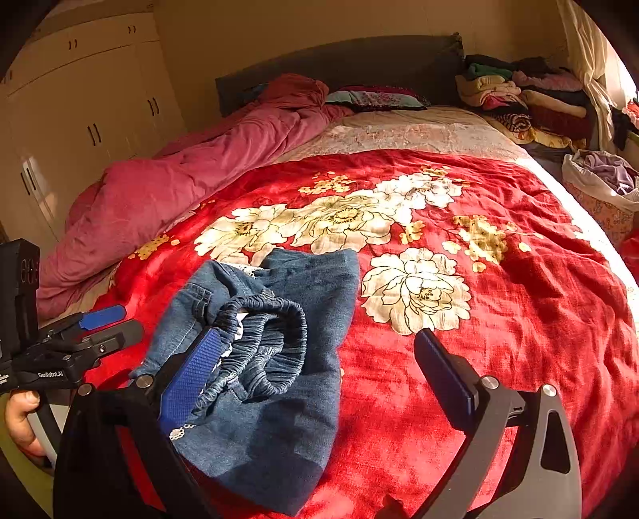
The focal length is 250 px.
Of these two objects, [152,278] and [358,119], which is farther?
[358,119]

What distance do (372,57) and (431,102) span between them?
0.546m

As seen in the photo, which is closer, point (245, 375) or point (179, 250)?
point (245, 375)

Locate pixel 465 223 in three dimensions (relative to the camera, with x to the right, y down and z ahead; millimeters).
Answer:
(192, -51, 273)

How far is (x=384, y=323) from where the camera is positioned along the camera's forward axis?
8.13 inches

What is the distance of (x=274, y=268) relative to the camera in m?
0.247

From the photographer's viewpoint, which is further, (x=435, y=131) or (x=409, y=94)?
(x=409, y=94)

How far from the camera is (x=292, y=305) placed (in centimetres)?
19.1

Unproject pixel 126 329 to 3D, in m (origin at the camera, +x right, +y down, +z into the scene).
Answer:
(-0.137, 0.048, 0.131)

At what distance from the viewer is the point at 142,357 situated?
0.220 m

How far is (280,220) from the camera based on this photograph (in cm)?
37.2

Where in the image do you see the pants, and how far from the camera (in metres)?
(279, 359), 0.180 metres

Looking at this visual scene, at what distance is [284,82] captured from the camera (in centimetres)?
127.4

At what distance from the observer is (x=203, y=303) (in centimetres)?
20.6

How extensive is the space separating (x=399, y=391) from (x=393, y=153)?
0.522 meters

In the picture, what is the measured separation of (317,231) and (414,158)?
32.9 centimetres

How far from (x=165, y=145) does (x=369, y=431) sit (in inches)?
117.92

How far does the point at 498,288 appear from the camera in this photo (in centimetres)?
19.7
